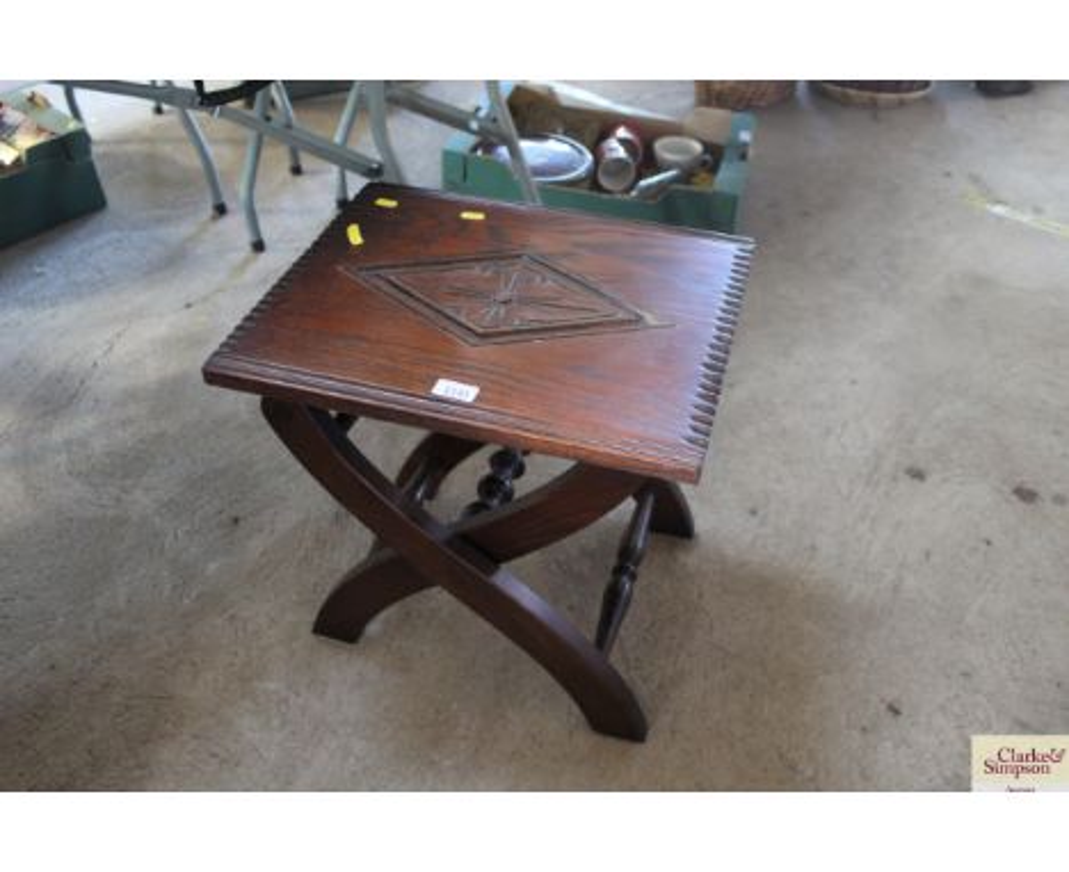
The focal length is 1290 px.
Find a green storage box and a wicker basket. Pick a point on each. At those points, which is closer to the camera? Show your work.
Green storage box: pixel (606, 204), depth ≈ 199.2 cm
Wicker basket: pixel (873, 92), depth ≈ 266.3 cm
Compare the depths: 199.2 < 266.3
Closer: green storage box
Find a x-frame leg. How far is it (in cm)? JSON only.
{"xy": [473, 551], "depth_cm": 125.6}
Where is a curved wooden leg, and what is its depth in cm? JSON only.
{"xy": [460, 569], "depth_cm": 124.8}
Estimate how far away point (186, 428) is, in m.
1.71
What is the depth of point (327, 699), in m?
1.38
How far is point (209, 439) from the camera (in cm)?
168.9
